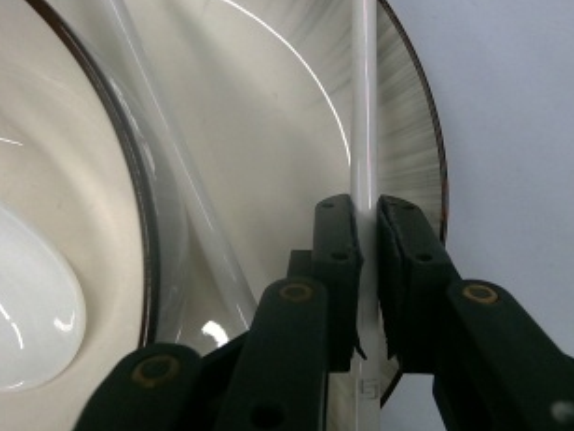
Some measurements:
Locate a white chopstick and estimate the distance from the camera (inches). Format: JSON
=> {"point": [364, 103], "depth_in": 4.0}
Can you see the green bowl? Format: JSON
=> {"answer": false}
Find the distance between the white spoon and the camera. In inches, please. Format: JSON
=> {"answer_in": 4.2}
